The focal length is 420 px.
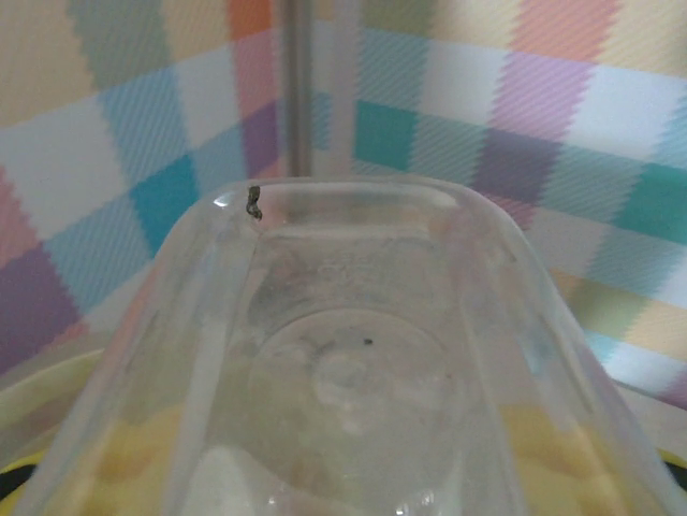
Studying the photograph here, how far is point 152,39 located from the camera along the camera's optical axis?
0.355 m

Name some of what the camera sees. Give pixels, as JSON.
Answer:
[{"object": "clear bottle", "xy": [354, 367]}]

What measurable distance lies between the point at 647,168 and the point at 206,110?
0.485 metres

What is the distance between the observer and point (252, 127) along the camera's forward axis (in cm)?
53.2

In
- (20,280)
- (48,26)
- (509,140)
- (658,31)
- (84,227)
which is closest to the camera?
(48,26)

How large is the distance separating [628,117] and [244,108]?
0.425 metres

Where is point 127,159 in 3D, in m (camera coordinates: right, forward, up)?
(-0.187, 0.373, 0.089)

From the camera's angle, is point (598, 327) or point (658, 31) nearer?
point (658, 31)

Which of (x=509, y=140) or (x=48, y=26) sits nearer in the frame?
(x=48, y=26)

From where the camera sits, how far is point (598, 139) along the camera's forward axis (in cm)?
46.5

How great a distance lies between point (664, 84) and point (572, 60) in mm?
89

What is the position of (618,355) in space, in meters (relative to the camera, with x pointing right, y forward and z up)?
(0.415, 0.616, -0.141)

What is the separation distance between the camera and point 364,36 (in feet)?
1.671

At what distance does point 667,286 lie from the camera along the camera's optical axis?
0.527 m

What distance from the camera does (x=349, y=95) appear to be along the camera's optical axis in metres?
0.564

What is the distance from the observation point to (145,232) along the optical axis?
421 mm

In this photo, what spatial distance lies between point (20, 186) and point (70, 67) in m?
0.092

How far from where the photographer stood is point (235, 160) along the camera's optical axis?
52.3 cm
